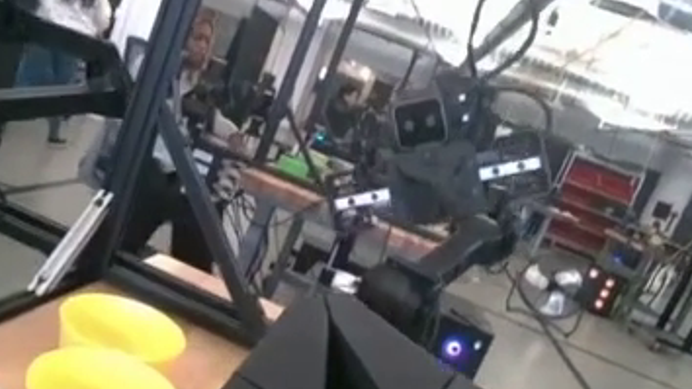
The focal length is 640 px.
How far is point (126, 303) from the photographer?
2.189 feet

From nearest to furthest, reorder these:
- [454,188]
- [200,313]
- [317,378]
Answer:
[317,378] < [454,188] < [200,313]

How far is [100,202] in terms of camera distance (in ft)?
2.643

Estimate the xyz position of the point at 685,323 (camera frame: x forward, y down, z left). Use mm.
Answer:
(4546, 856, -2204)

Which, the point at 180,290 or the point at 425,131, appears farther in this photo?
the point at 180,290

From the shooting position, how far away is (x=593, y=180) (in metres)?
4.593

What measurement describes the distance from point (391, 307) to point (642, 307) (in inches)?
171.10

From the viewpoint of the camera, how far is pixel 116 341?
637mm

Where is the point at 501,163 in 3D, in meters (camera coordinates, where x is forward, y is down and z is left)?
(0.579, -0.026, -0.131)

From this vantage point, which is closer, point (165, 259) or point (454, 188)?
point (454, 188)

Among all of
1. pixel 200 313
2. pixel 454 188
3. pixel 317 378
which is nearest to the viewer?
pixel 317 378

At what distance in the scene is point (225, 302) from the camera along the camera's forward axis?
0.831m

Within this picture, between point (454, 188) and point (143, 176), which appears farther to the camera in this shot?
point (143, 176)

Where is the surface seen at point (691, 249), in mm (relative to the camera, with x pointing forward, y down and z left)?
(4562, 367, -2236)

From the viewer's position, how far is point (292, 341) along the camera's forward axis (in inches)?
3.26

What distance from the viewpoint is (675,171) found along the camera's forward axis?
4567mm

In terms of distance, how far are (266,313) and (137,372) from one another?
0.258 m

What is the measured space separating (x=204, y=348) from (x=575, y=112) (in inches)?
167.61

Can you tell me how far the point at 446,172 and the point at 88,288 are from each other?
49.0 cm

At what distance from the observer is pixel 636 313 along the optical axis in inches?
179.40

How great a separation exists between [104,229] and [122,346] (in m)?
0.227

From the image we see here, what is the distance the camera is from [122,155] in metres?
0.805

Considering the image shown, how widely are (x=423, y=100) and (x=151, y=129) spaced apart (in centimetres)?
37.8
